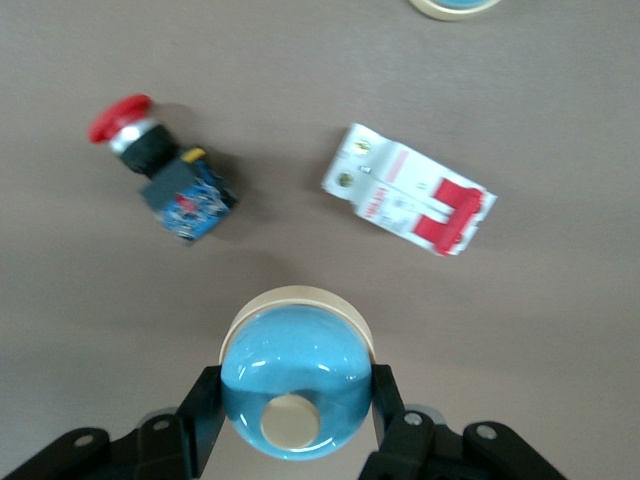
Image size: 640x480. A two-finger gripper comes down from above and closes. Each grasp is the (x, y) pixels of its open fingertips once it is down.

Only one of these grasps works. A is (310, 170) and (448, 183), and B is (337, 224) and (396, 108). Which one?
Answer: B

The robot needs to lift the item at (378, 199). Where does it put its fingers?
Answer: [[365, 235], [424, 130]]

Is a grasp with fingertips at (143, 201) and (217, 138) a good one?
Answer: Yes

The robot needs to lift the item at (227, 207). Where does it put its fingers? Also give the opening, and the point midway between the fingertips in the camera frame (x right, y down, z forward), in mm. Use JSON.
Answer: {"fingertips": [[139, 196], [216, 135]], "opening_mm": 60, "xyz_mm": [-83, -43, 220]}

